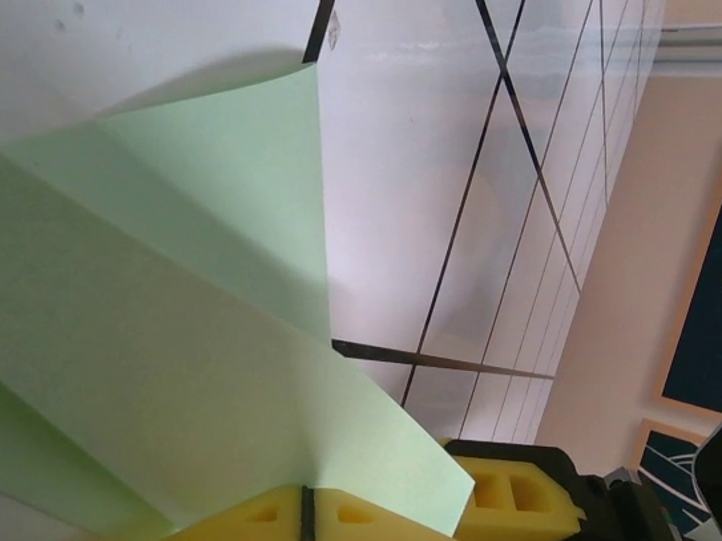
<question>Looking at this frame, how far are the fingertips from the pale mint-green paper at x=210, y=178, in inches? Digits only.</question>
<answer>2</answer>
